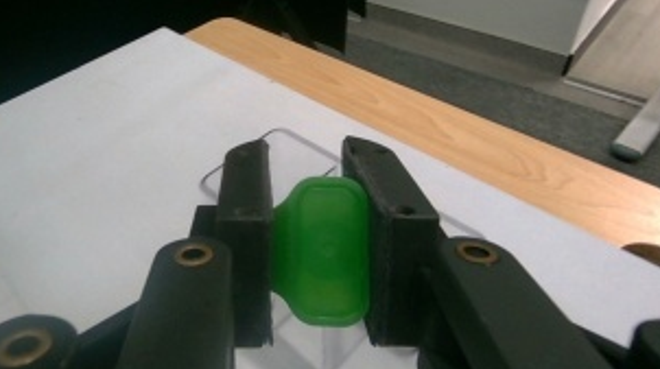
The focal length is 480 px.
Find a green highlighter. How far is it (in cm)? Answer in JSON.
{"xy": [320, 278], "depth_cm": 8.3}
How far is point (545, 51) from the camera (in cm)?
164.0
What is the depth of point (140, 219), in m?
0.368
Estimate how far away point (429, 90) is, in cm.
163.4
